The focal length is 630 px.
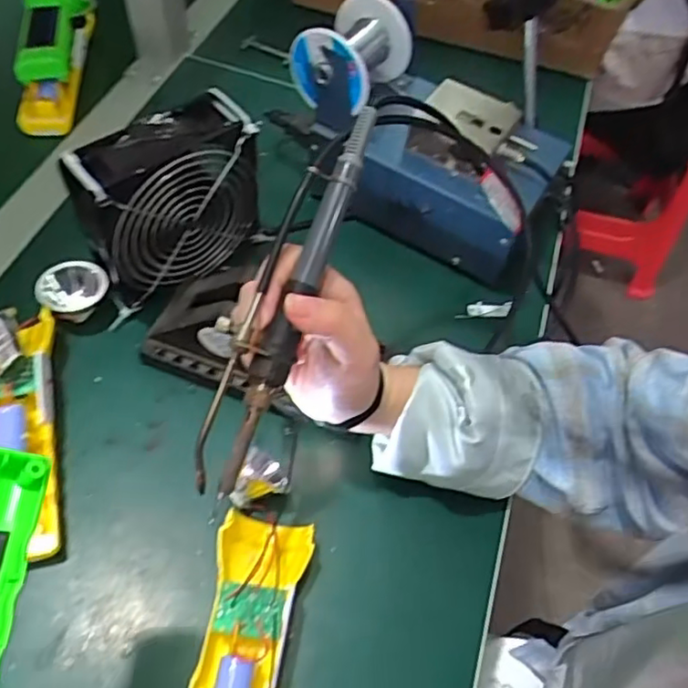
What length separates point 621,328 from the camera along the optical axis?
155.8 centimetres

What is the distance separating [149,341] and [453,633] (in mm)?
269

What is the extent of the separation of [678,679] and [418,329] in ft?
0.904

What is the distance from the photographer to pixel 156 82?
2.071 ft

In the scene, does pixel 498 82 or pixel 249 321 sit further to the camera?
pixel 498 82

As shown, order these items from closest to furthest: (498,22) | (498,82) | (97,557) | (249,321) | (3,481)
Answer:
(3,481)
(249,321)
(97,557)
(498,22)
(498,82)

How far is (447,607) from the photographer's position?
376mm

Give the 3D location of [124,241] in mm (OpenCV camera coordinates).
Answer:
(-140, -65, 401)

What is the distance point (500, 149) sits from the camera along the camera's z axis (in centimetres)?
47.0

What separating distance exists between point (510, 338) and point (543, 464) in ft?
0.443

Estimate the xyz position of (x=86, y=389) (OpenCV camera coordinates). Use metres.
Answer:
(-0.174, 0.031, 0.426)

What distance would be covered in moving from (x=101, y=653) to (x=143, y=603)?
32mm

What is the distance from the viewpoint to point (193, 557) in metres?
0.377

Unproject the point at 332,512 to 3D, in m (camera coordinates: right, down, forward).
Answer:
(-0.007, 0.105, 0.394)

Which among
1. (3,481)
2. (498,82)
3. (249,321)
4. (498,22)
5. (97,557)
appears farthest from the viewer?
(498,82)

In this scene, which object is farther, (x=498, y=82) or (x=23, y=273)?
(x=498, y=82)

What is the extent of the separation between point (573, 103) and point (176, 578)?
1.973 feet

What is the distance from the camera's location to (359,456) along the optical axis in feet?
1.377

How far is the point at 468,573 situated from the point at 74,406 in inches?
10.80

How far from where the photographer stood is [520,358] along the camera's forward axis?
0.407 metres

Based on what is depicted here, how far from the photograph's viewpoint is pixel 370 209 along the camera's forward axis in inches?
20.31

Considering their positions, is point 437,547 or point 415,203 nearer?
point 437,547

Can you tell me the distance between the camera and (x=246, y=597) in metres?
0.341
